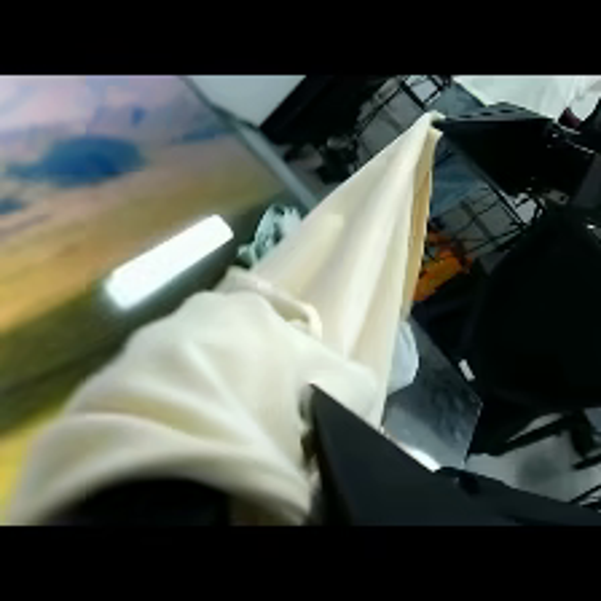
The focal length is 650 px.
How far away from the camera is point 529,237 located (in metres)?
1.521

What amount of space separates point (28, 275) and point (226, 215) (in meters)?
0.373

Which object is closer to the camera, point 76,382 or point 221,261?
point 76,382

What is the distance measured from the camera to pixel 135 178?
92.4 centimetres

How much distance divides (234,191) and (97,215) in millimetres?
284

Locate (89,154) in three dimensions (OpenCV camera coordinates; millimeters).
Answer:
(-262, -216, 888)

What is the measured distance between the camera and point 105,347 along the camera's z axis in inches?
28.58

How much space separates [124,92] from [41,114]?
7.85 inches

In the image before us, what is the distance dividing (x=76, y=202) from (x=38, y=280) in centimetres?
14.3

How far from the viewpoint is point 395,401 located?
3.453ft

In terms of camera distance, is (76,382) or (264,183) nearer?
(76,382)

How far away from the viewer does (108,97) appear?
1.001 meters

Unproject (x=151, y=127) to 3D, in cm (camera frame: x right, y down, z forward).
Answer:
(-20.4, -29.1, 102.1)

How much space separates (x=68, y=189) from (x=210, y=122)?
1.254 ft

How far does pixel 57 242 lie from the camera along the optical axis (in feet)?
2.520

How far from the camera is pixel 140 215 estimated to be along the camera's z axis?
0.896 meters

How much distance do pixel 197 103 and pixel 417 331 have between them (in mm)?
582

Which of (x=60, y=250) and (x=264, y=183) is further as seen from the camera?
(x=264, y=183)

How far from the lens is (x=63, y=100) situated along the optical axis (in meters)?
0.916

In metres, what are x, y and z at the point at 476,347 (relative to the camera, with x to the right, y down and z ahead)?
(0.508, 0.095, 1.670)

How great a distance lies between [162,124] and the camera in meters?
1.040
